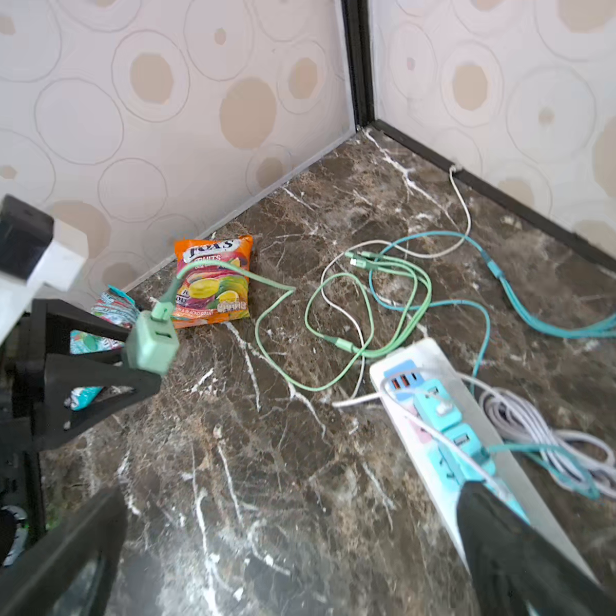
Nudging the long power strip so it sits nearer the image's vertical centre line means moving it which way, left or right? left
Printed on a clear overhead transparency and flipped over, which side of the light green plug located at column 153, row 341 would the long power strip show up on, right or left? left
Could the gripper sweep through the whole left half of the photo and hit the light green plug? yes
